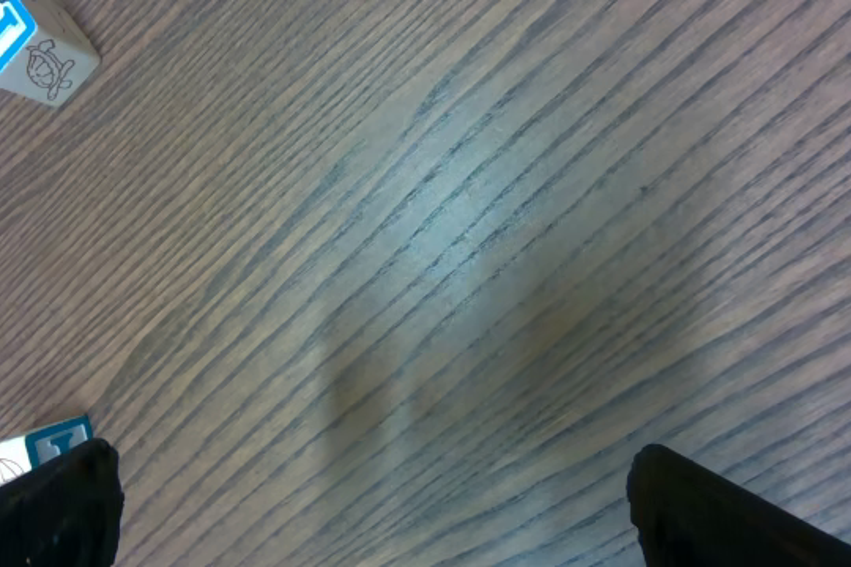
(1) How far must you still advance to be level with the butterfly block seen at column 10, row 457 (inches)? Leave out the unit.
Solution: 2.9
(2) Is the blue-faced cube seen at column 21, row 38 rightward of where the gripper currently is?
Solution: No.
(3) The butterfly block seen at column 10, row 457 right of the gripper?
Solution: No.
